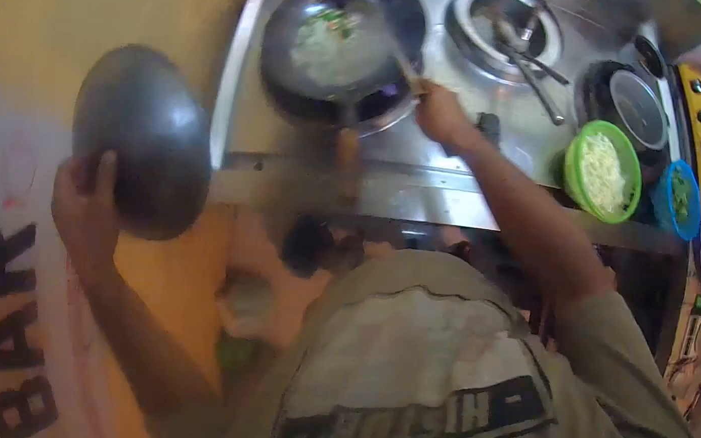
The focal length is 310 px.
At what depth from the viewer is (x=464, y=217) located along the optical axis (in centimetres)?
82.8

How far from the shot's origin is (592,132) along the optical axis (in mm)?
560

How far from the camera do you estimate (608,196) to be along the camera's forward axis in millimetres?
544

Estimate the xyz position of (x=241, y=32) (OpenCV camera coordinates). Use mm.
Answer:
(-288, -492, 682)

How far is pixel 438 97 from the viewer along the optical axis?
407 millimetres

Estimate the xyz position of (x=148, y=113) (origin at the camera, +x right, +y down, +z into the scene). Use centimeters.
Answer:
(-20.1, -10.8, 25.2)

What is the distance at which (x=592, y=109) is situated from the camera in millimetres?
601

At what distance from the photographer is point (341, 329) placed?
0.889 ft

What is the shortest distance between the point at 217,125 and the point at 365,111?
0.353m

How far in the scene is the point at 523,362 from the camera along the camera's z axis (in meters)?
0.187

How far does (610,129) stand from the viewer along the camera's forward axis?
0.552 meters

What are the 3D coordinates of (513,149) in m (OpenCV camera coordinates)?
(0.393, -0.174, 0.676)

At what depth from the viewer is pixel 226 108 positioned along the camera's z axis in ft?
2.238
